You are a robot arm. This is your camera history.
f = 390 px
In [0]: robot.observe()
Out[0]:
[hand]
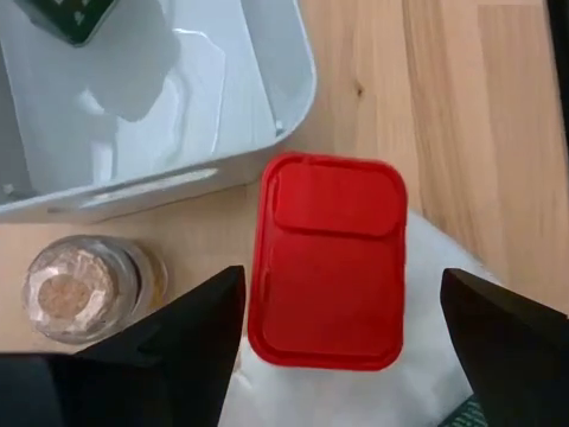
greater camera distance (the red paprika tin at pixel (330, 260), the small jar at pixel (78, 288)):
The small jar
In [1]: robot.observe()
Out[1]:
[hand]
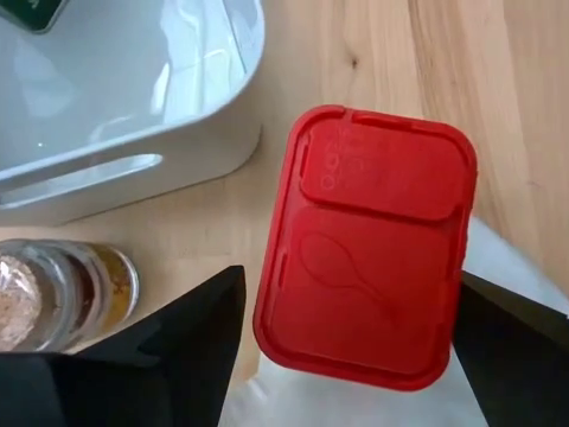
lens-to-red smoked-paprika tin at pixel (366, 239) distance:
8.0 cm
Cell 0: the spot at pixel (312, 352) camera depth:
10.9 cm
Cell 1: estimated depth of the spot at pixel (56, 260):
12.5 cm
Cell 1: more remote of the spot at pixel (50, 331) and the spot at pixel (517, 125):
The spot at pixel (517, 125)
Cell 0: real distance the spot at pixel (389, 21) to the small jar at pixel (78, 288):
20.7 cm
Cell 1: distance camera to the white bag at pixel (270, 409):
13.4 cm
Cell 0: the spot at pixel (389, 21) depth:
21.9 cm
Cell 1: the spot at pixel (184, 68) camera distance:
18.1 cm
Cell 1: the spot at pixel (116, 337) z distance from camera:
6.5 cm
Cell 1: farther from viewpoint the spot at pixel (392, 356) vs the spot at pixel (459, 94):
The spot at pixel (459, 94)
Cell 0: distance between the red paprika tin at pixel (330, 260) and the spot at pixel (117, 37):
17.2 cm
